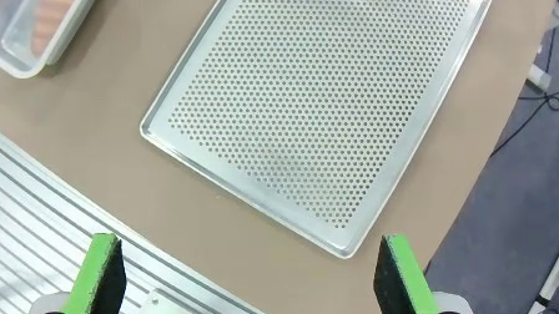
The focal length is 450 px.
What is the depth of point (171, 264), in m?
0.684
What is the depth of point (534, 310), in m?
1.313
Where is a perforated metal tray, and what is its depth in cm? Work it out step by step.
Pixel: (302, 96)
Endpoints: (217, 2), (426, 129)
Apparent size = √((426 − 217)² + (129 − 2)²) = 245 px
True size ≈ 30.9 cm
Depth = focal length × true size / apparent size = 450 × 30.9 / 245 = 56.8 cm
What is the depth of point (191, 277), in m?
0.680
